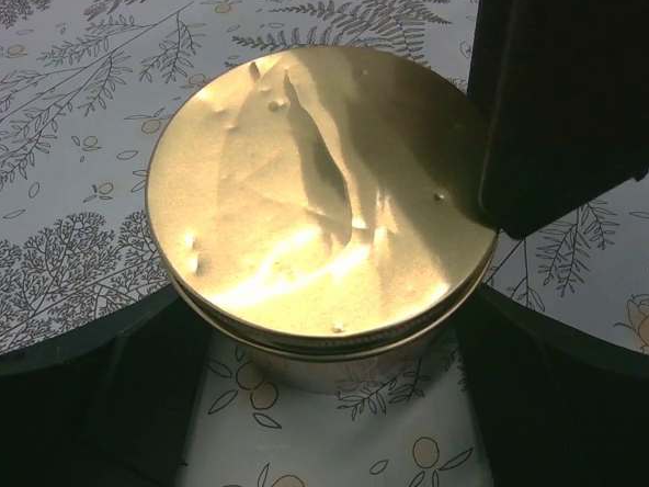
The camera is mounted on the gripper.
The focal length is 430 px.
Depth estimate for the gold lid, please. Give it in cm. Round it.
Answer: 9
